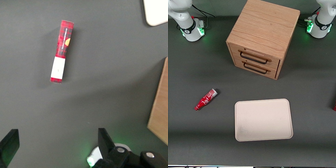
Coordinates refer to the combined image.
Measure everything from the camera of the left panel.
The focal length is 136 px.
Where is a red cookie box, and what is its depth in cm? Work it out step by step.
Pixel: (62, 51)
Opposite edges: (55, 82), (67, 21)
Apparent size = sqrt((67 - 55)^2 + (82 - 21)^2) = 62 px
Physical size ≈ 20.9 cm
Distance = focal length * physical size / apparent size = 136 * 20.9 / 62 = 45.8 cm
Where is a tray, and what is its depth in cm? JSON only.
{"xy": [161, 12], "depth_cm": 53.9}
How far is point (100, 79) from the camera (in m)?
0.60
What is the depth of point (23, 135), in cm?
65.6
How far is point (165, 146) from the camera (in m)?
0.72
